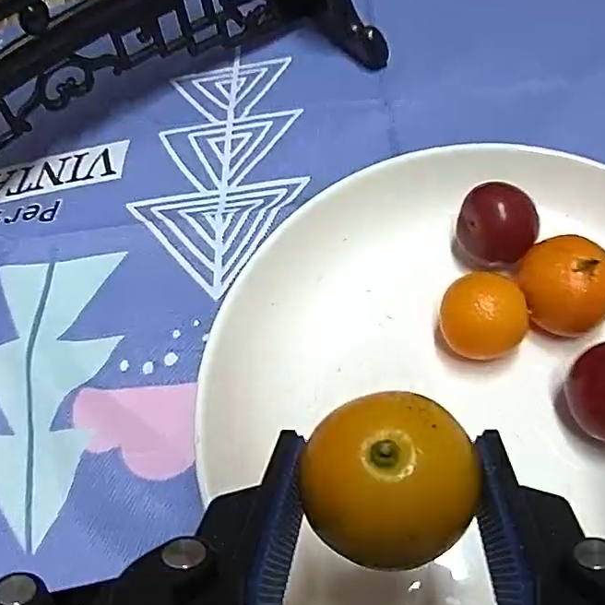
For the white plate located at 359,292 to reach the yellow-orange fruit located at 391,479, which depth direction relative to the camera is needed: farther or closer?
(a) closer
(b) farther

a

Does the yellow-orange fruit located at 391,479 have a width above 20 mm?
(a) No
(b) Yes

b

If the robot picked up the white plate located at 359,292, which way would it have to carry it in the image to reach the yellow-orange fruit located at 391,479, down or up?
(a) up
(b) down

b

